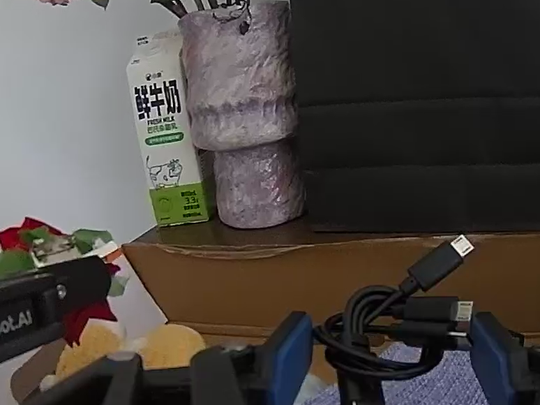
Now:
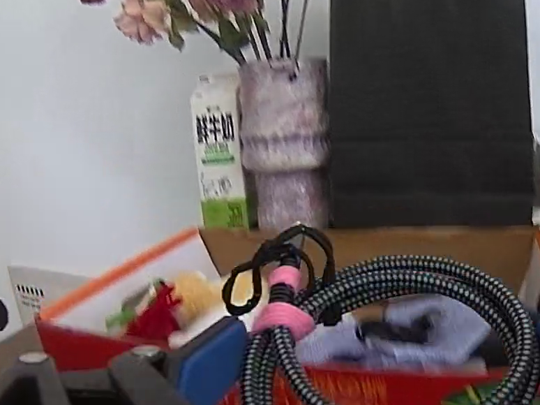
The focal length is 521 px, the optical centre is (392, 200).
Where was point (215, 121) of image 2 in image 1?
[157, 91]
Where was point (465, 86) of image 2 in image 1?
[469, 26]
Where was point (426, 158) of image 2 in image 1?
[422, 122]
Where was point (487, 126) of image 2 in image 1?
[501, 77]
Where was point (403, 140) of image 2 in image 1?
[391, 99]
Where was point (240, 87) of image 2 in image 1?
[183, 47]
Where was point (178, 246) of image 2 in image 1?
hidden
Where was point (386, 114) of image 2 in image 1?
[367, 67]
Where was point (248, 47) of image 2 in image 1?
out of view
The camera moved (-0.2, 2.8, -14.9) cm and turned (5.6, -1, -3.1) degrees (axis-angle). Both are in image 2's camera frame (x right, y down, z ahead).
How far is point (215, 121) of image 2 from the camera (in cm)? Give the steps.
In image 1: (157, 91)
Lens distortion: too large to triangulate
Depth by eye ≈ 71.3 cm
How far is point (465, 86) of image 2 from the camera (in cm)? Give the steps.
In image 1: (469, 26)
Lens distortion: too large to triangulate
Depth by eye ≈ 60.1 cm
